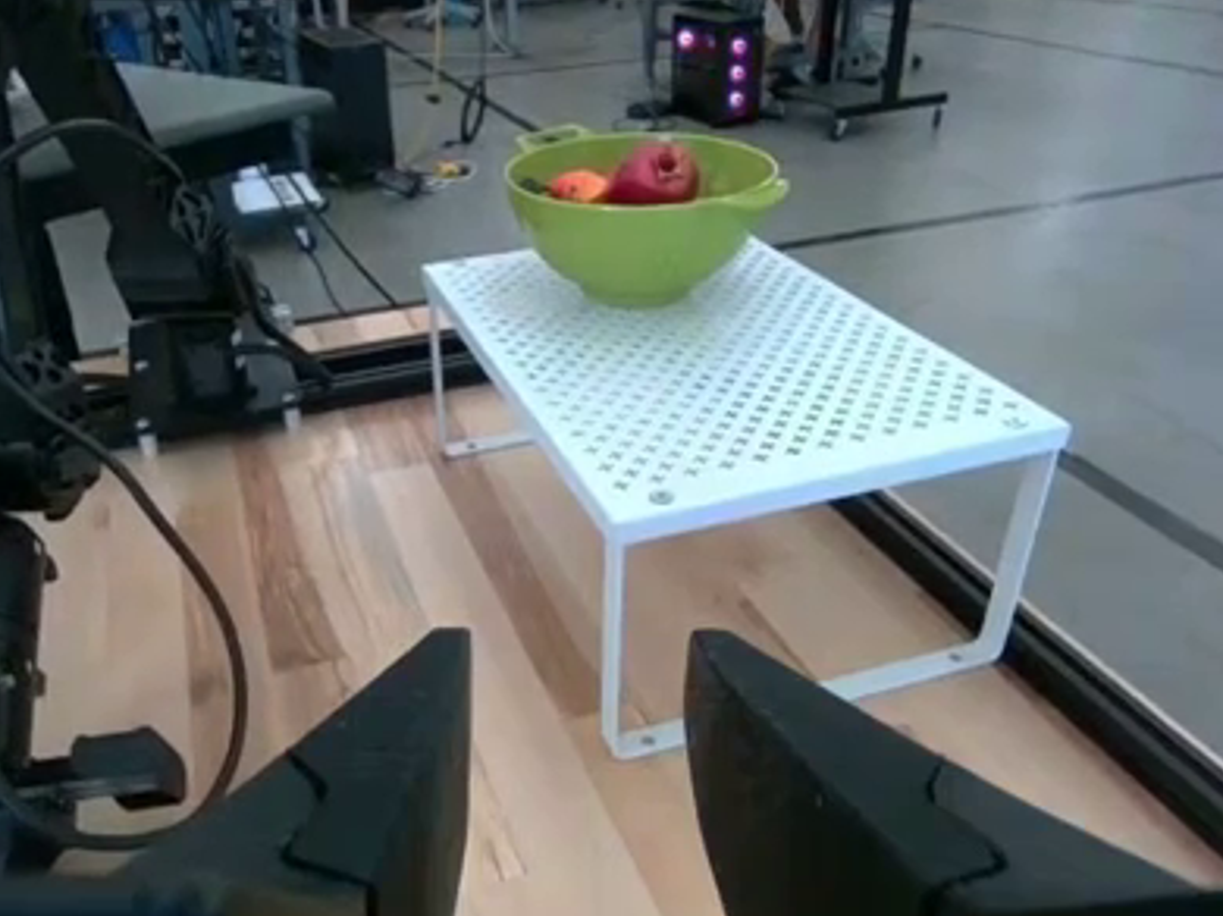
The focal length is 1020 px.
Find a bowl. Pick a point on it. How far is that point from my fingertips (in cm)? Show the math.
Where the fingertips would meet: pixel (588, 667), depth ≈ 10.9 cm
Bowl: pixel (631, 252), depth ≈ 52.9 cm
Forward = object depth - fingertip depth = 52.9 - 10.9 = 42.0 cm
Right of the fingertips ≈ 6.3 cm
Down from the fingertips ≈ -14.4 cm
Distance = √(forward² + right² + down²) = √(42.0² + 6.3² + (-14.4)²) = 44.8 cm
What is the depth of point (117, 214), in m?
0.64
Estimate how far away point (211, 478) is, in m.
0.71
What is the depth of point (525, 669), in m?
0.53
